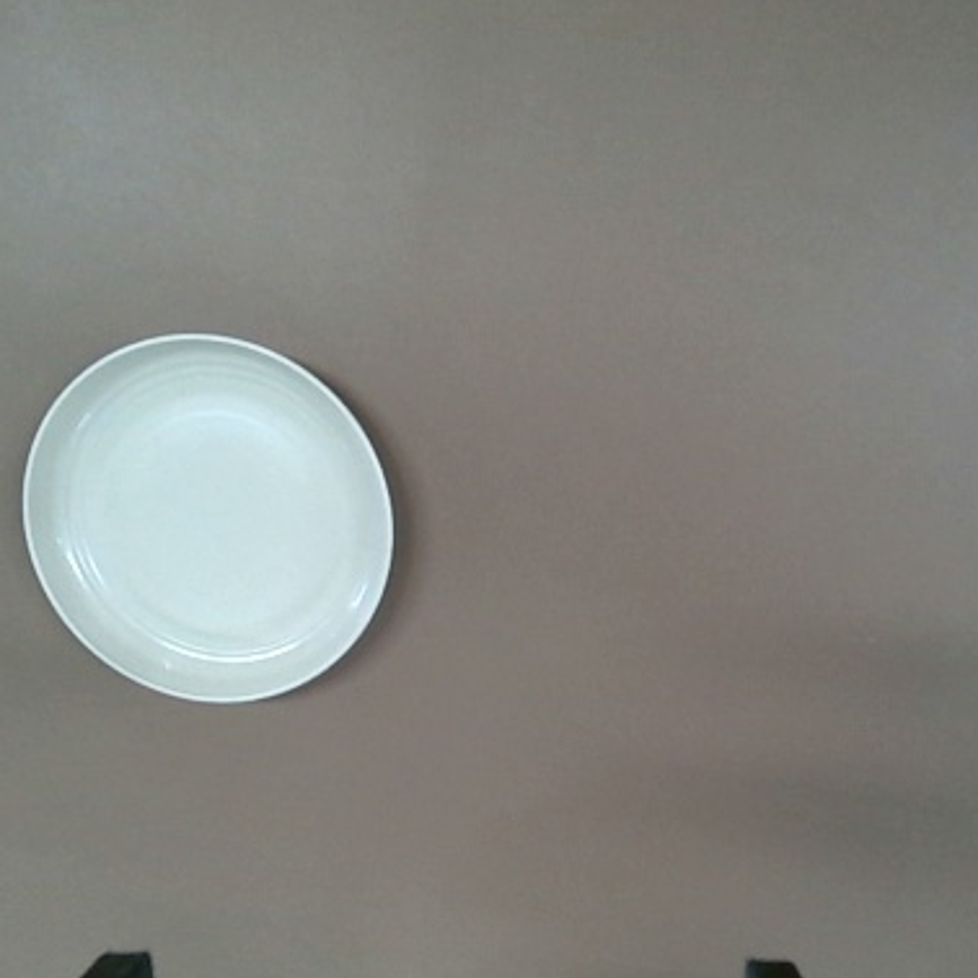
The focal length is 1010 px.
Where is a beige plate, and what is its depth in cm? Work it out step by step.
Pixel: (208, 518)
Opposite edges: (24, 518), (391, 518)
Apparent size = 391 − 24 = 367 px
True size ≈ 19.9 cm
Depth = focal length × true size / apparent size = 1010 × 19.9 / 367 = 54.8 cm
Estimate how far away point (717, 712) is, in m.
0.58
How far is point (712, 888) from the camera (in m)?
0.61
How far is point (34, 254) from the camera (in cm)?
52.1
